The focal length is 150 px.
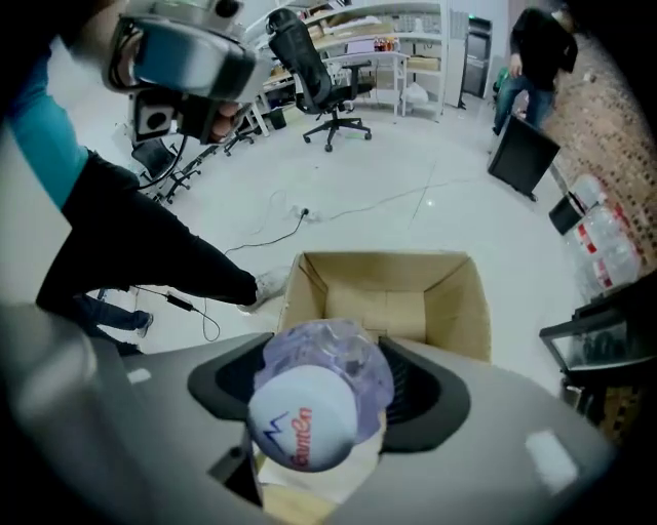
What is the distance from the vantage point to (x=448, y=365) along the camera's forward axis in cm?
5.3

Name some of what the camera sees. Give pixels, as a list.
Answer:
- bottle (307, 416)

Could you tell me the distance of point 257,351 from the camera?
78mm

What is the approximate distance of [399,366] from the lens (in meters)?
0.073

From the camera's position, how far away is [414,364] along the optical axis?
0.062 meters
